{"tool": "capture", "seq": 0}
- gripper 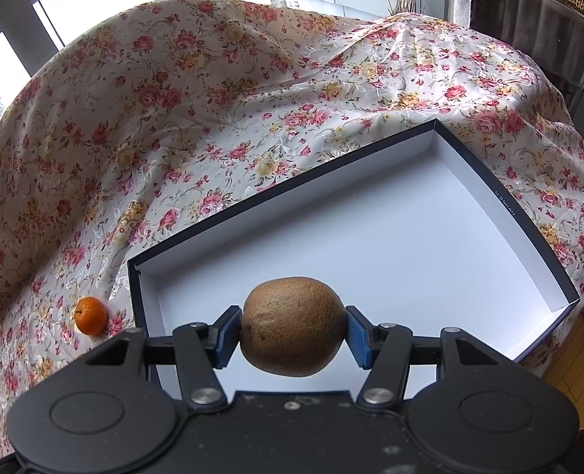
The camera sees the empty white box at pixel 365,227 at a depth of 9.9 in.
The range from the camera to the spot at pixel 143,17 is 10.3 in.
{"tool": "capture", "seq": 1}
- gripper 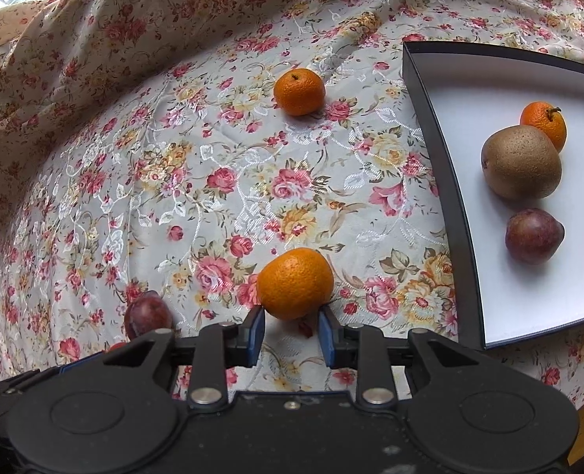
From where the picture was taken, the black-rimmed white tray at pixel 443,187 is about 6.2 in away.
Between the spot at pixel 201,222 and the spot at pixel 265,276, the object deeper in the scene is the spot at pixel 201,222.
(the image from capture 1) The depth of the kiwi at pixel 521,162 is 5.1 in.
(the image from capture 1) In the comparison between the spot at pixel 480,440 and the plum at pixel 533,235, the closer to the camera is the spot at pixel 480,440.
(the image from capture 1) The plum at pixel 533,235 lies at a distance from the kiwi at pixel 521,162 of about 1.7 in.
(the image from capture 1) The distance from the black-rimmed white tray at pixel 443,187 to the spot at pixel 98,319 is 11.2 in.
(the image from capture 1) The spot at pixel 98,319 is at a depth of 8.2 in.
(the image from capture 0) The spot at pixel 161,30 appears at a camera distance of 11.0 in.
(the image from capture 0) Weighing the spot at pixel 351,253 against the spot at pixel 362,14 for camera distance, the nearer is the spot at pixel 351,253.
